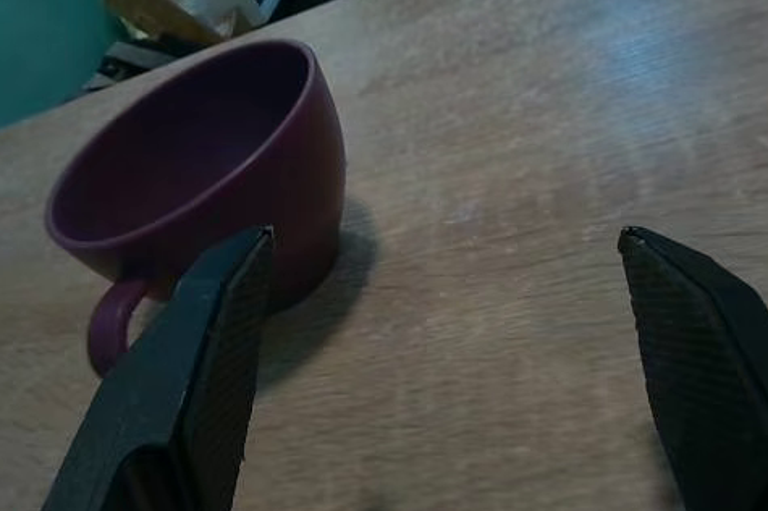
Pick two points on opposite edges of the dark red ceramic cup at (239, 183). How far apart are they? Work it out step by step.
Physical size ≈ 8.6 cm
Edges: (65, 248), (342, 146)
Apparent size = sqrt((342 - 65)^2 + (248 - 146)^2) = 295 px
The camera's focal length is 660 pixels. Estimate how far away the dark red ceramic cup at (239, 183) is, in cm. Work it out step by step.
Distance = focal length * physical size / apparent size = 660 * 8.6 / 295 = 19.2 cm
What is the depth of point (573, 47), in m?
0.27
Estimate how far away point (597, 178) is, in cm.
20.0
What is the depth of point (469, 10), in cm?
34.4
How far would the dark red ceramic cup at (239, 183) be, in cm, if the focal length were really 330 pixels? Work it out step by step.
Distance = focal length * physical size / apparent size = 330 * 8.6 / 295 = 9.6 cm
